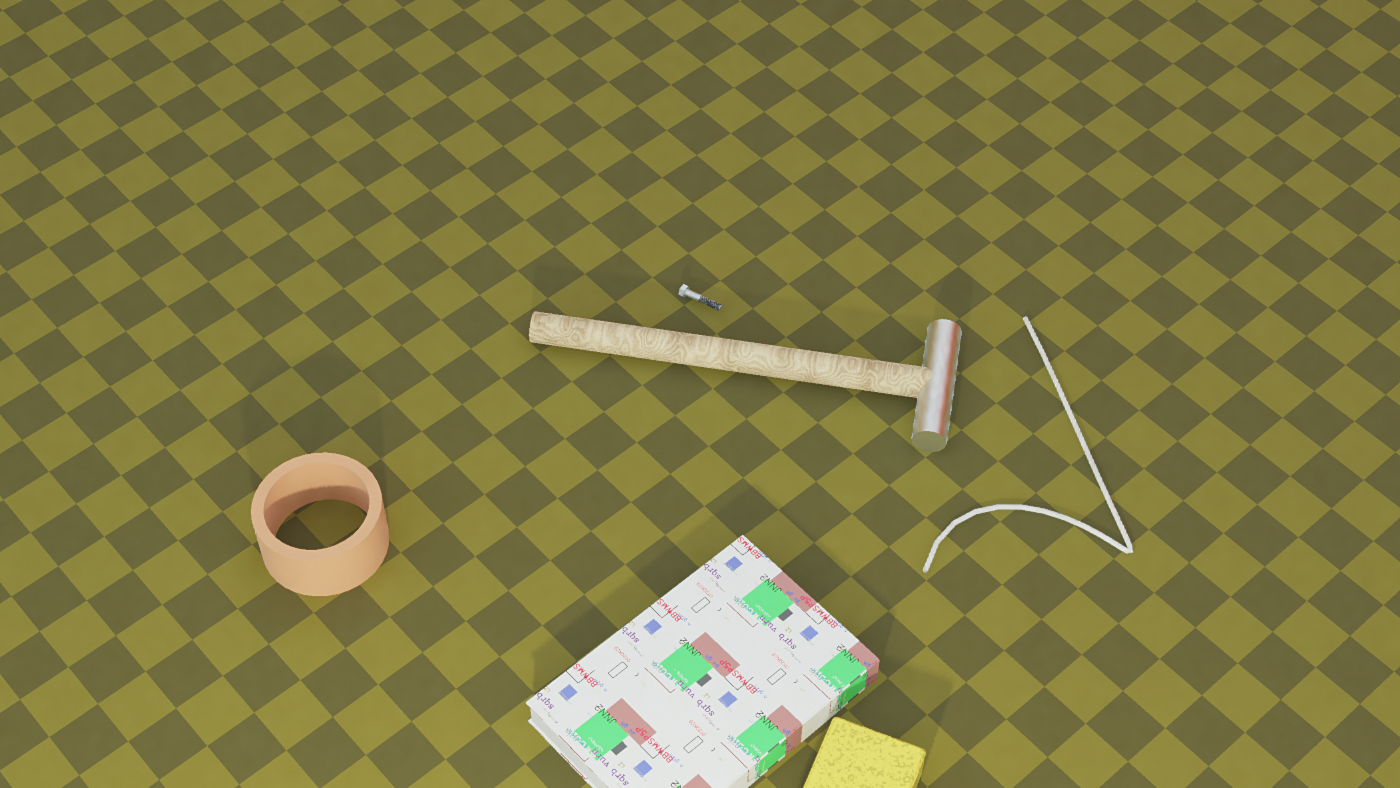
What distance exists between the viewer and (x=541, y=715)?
4.709 ft

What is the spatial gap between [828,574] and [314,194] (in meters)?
0.56

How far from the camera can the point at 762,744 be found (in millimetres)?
1423

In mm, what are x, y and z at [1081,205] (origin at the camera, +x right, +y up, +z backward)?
(319, 158, -1757)

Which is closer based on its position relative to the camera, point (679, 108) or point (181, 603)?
point (181, 603)

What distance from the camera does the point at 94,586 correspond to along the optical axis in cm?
152.7

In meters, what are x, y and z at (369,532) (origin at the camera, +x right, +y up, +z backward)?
(-0.236, -0.099, -1.499)

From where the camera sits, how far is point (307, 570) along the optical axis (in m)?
1.50

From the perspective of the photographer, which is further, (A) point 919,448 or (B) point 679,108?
(B) point 679,108

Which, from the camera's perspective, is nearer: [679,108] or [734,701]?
[734,701]

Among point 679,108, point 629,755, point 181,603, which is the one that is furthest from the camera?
point 679,108

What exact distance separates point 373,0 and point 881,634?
0.79 metres

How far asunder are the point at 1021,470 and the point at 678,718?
0.34m

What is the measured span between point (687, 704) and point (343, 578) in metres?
0.27

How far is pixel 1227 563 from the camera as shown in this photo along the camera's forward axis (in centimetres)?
154.4

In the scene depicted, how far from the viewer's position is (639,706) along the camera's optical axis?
1440 millimetres

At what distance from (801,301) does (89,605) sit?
596mm

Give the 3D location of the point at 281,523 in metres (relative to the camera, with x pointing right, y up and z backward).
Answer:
(-0.311, -0.096, -1.561)

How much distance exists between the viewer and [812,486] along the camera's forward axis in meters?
1.58

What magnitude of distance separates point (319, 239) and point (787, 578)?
510 millimetres

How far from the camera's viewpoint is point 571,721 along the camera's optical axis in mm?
1433

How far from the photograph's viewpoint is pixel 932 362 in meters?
1.62

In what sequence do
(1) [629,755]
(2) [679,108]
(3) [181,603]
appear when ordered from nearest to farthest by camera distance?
(1) [629,755]
(3) [181,603]
(2) [679,108]
